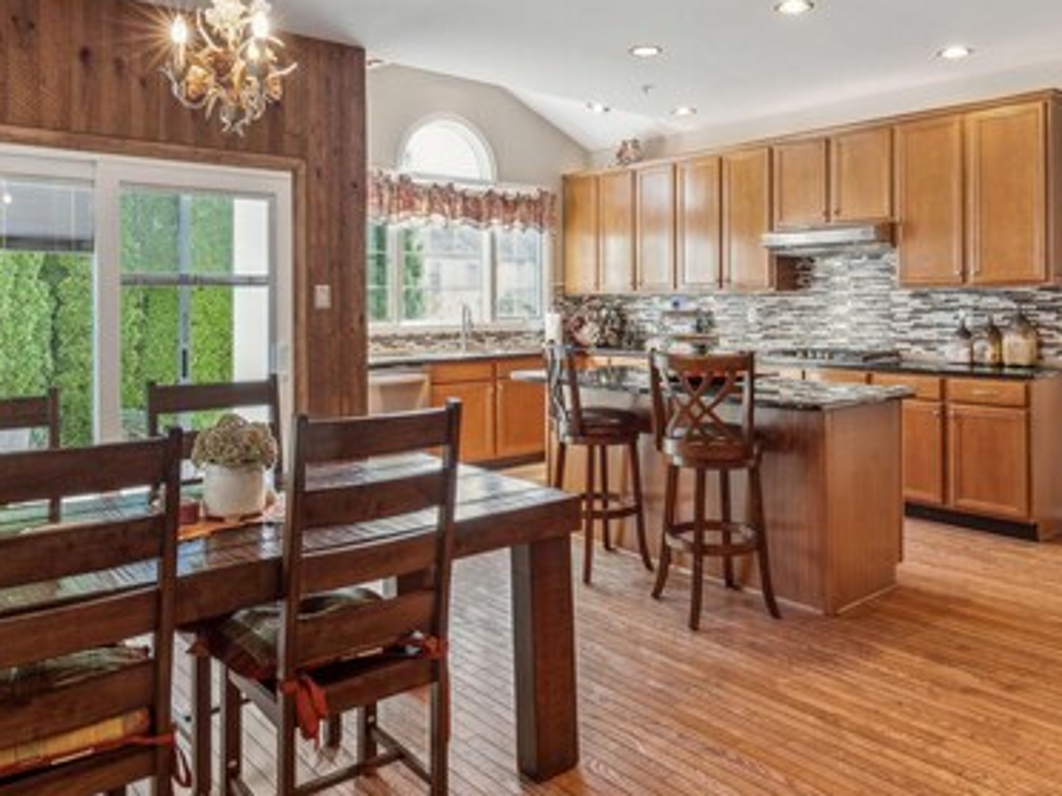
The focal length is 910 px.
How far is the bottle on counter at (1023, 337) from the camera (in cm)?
513.9
